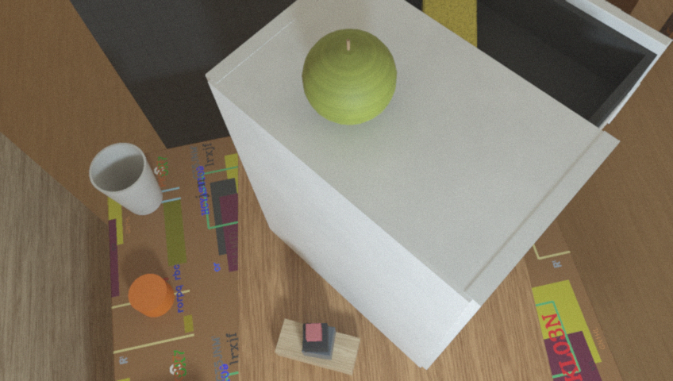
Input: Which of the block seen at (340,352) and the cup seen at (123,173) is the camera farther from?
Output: the cup
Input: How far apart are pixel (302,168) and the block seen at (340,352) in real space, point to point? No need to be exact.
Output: 0.35 metres
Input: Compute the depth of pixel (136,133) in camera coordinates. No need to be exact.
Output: 2.00 metres
